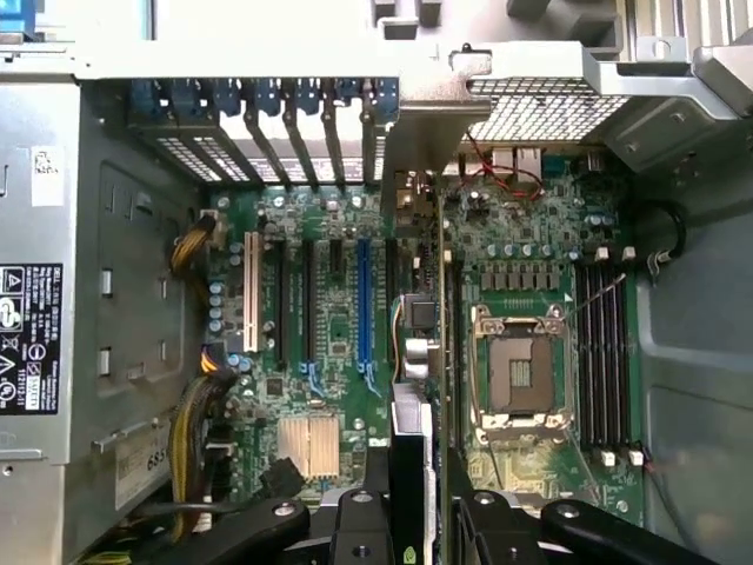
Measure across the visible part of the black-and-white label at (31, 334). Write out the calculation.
Actual size ≈ 6.4 cm
Endpoints: (31, 263), (31, 414)
Size in the image = 414 - 263 = 151 px
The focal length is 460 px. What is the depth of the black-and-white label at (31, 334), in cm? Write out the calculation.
Distance = focal length * actual size / size in the image = 460 * 6.4 / 151 = 19.5 cm
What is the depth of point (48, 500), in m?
0.19
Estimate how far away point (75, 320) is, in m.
0.20
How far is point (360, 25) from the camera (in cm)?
37.8
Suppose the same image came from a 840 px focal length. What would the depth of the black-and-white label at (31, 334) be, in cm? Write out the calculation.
Distance = focal length * actual size / size in the image = 840 * 6.4 / 151 = 35.6 cm
